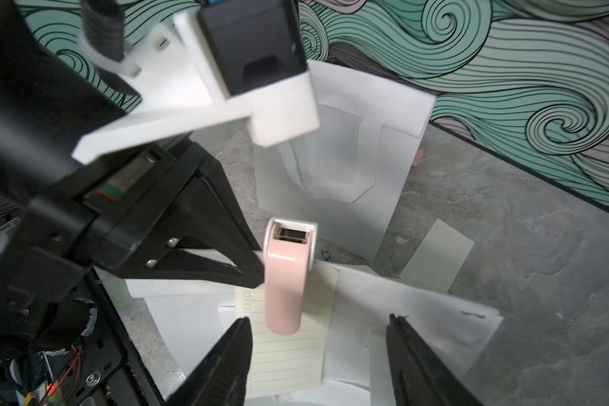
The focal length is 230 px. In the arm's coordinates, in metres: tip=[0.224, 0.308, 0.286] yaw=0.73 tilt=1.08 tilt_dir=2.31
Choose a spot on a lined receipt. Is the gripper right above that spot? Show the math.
Lined receipt: pixel (287, 357)
Spot straight below the gripper: (317, 352)
Offset right in the picture ~ -0.025 m
Offset up in the picture ~ -0.003 m
Picture right, in the arm's axes = (cos(yaw), sin(yaw)) = (cos(0.73), sin(0.73)) = (0.745, 0.667)
Picture up, in the arm's axes = (-sin(yaw), cos(yaw)) = (-0.667, 0.745)
Move = offset right * picture right + offset up * picture up = -0.025 * (0.745, 0.667) + (-0.003) * (-0.667, 0.745) = (-0.017, -0.019) m
New position = tip + move = (0.224, 0.308) + (-0.017, -0.019) = (0.207, 0.289) m
Distance to move = sqrt((-0.017)**2 + (-0.019)**2) = 0.025 m
Lined up (within 0.02 m)? 0.025 >= 0.02, so no
